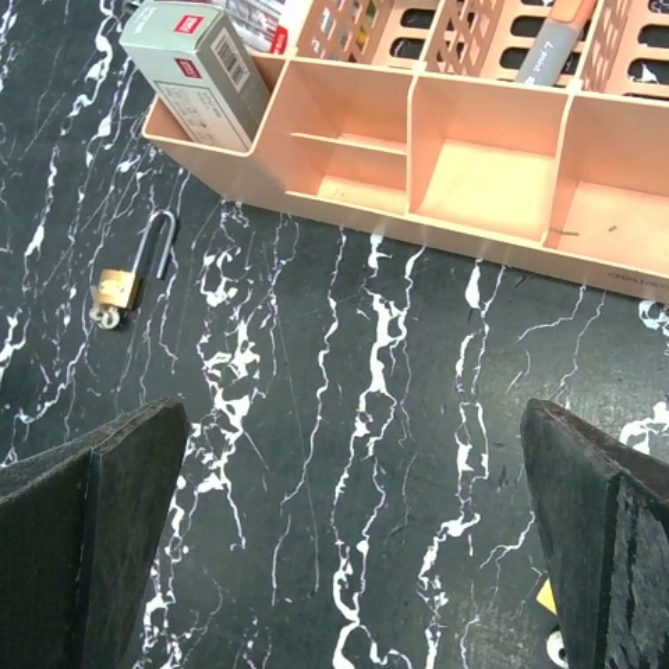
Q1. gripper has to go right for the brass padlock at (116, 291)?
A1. nope

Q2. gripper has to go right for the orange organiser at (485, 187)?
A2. yep

